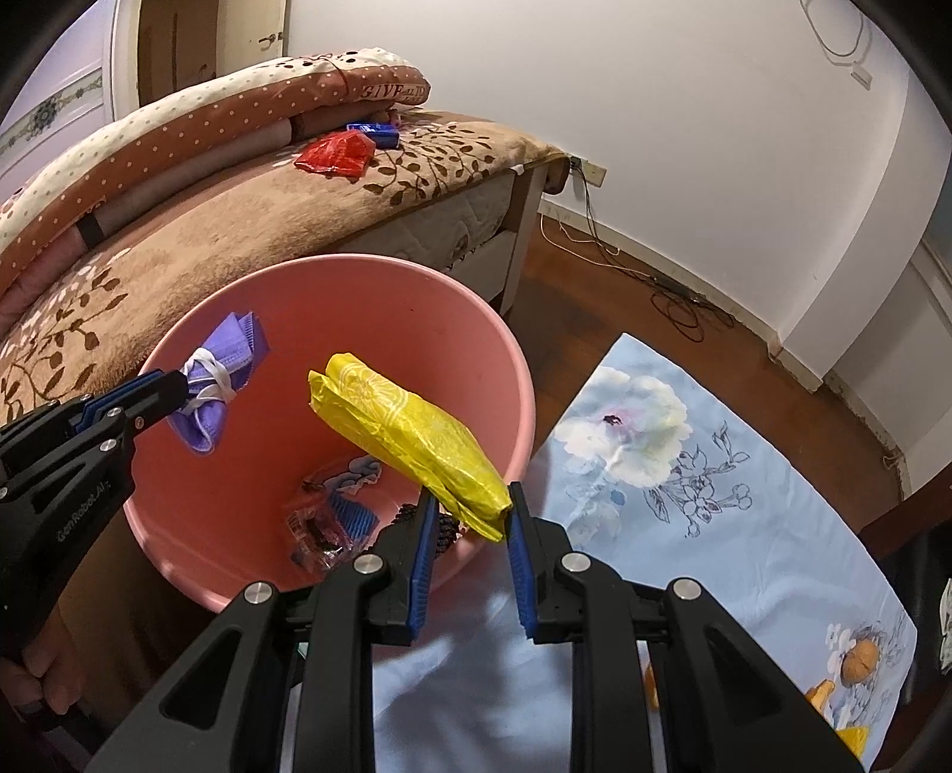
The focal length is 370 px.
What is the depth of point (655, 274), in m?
1.321
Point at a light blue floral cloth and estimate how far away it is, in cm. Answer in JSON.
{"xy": [659, 484], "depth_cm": 19.0}
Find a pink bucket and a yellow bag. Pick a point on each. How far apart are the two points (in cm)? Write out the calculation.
Pink bucket: at (438, 336), depth ≈ 23.6 cm
Yellow bag: at (391, 422), depth ≈ 11.9 cm
Gap in the image plane ≈ 5.0 cm
Depth gap = 23.6 − 11.9 = 11.7 cm
Straight-line distance = √(gap in the image plane² + depth gap²) = √(5.0² + 11.7²) = 12.7 cm
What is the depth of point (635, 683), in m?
0.043
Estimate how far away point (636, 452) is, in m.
0.197
